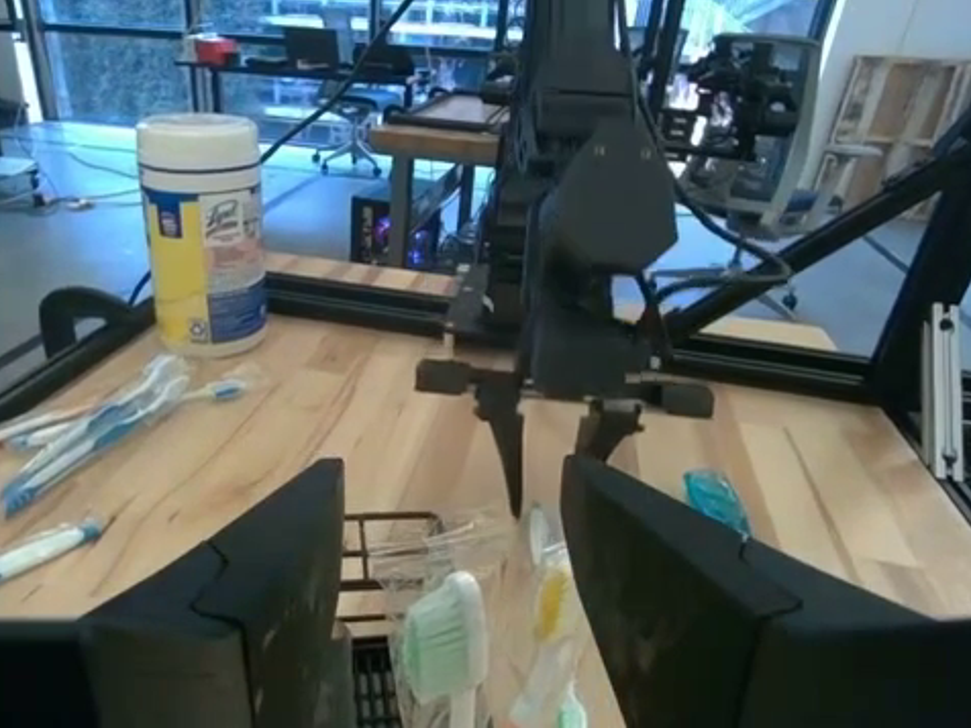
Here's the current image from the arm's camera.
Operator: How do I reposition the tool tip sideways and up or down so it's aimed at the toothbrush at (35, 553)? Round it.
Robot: left by 23 cm, down by 18 cm
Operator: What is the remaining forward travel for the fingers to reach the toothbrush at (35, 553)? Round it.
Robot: 24 cm
